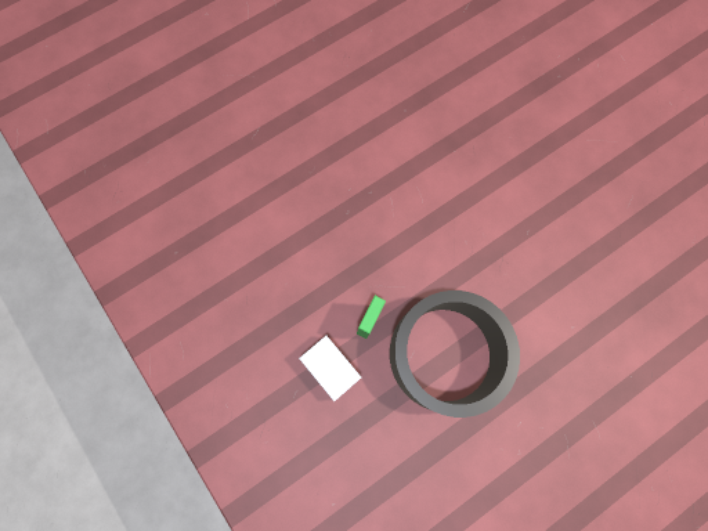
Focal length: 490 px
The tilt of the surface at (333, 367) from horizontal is 0 deg.
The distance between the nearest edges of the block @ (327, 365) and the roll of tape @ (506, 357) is 1 in.
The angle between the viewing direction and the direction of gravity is 13 deg.
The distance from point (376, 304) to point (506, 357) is 4 in.
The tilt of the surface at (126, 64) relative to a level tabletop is 0 deg.
